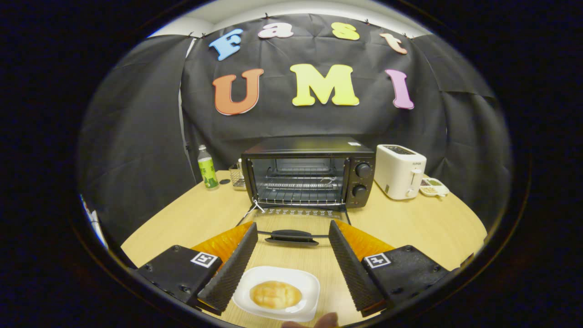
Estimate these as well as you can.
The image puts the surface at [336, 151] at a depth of 327 mm.
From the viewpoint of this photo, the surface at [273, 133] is 719 mm away.
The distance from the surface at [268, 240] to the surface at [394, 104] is 902 mm.
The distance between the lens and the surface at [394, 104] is 610 mm.
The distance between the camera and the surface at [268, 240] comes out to 284 mm.
